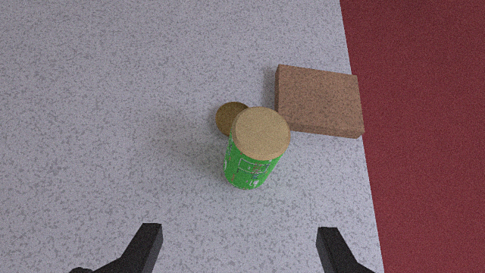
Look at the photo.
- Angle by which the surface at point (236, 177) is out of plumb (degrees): 0
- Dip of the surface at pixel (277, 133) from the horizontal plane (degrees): 0
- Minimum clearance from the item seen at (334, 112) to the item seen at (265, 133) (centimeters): 4.9
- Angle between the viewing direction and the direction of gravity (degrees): 27
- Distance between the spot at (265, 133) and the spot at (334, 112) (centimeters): 18.9
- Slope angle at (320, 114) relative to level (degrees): 0
